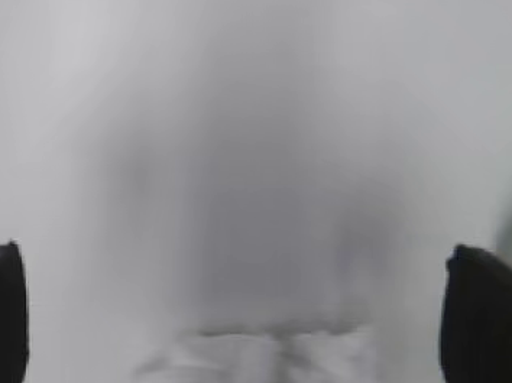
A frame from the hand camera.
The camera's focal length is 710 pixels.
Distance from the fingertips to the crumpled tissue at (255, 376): 7 inches.
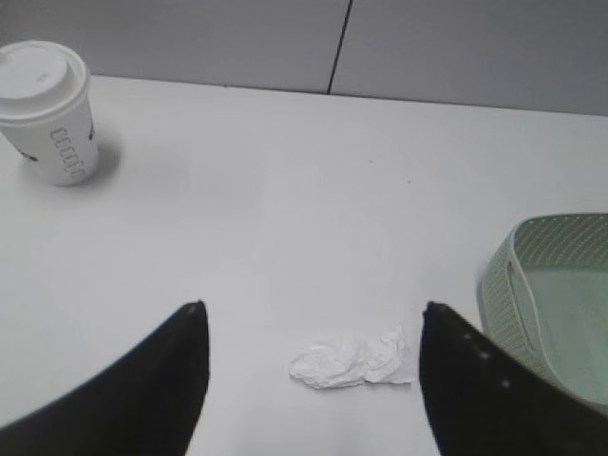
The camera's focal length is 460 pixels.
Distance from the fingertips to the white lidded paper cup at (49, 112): 13 inches.
